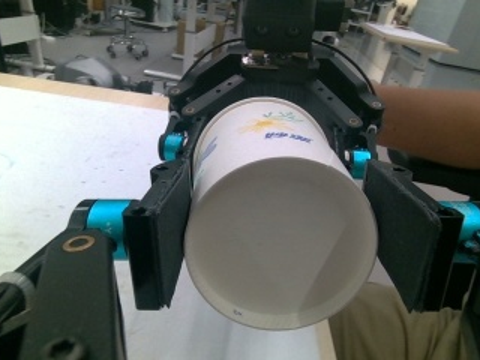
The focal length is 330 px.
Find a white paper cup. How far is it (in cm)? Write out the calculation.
Pixel: (281, 236)
Endpoints: (189, 271), (344, 168)
Size in the image = √((344 − 189)² + (271 − 168)²) = 186 px
Actual size ≈ 5.0 cm
Depth = focal length × actual size / size in the image = 330 × 5.0 / 186 = 8.9 cm
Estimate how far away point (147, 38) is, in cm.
384.5
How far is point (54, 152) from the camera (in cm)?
37.6
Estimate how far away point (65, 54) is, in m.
2.776
